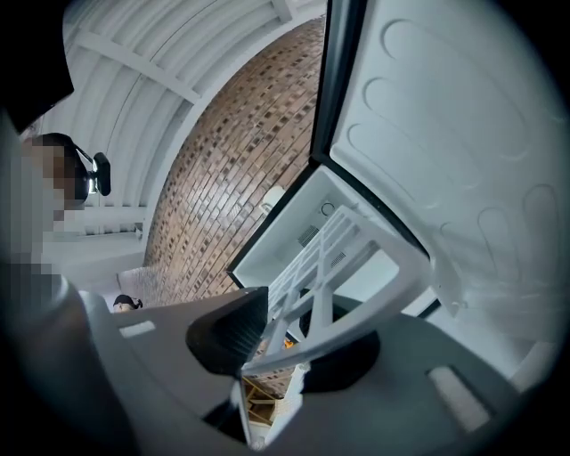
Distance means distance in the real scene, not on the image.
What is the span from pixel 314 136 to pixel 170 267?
157.8 cm

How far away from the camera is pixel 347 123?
0.138 m

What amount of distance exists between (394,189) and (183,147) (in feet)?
4.771

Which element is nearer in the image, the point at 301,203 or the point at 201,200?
the point at 301,203

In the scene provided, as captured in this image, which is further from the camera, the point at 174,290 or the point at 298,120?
the point at 174,290

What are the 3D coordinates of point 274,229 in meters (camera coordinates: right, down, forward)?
(-0.029, 0.014, 0.340)

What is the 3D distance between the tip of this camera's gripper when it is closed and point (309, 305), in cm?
3.6

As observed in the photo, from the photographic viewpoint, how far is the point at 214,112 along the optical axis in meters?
0.803

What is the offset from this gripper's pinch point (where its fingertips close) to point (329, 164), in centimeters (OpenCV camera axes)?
(8.0, -15.4, 10.6)

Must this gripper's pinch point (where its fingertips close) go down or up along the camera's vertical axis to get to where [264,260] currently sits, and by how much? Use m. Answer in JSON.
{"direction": "down", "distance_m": 0.084}

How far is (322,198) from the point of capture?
0.456 m

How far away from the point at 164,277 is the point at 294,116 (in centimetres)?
189.5

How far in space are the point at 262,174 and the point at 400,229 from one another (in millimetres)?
669

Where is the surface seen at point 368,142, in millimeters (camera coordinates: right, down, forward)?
(104, -102, 140)

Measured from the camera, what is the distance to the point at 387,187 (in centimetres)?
15.8

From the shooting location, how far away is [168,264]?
3.493 feet

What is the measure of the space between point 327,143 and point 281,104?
2.450 ft

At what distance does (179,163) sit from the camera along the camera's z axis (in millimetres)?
939

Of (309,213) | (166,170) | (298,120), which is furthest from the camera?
(166,170)

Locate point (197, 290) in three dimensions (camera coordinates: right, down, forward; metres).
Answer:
(-0.743, 0.560, 0.940)

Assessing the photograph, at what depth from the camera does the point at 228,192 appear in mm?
776

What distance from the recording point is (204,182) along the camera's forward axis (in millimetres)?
840

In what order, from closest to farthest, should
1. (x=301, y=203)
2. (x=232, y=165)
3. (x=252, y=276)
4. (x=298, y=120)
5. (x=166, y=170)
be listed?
(x=301, y=203)
(x=252, y=276)
(x=298, y=120)
(x=232, y=165)
(x=166, y=170)

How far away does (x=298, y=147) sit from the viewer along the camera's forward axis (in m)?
0.632

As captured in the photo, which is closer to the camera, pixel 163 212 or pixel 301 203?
pixel 301 203

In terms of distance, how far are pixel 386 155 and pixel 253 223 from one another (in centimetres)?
67.8

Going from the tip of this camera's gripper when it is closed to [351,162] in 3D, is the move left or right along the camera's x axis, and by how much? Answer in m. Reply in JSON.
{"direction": "right", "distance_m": 0.103}
